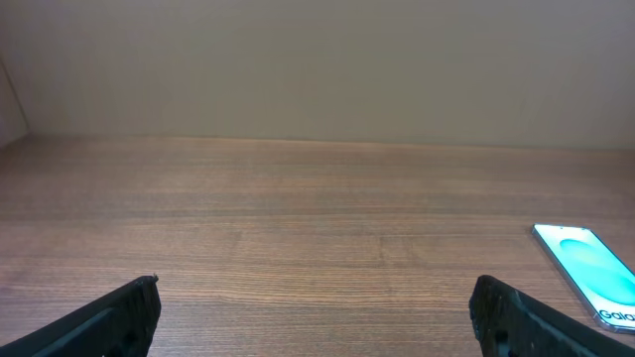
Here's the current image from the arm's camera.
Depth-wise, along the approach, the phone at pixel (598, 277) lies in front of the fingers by 0.182m.
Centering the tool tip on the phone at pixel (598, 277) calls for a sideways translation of 0.292m to the right.
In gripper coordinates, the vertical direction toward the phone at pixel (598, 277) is down.
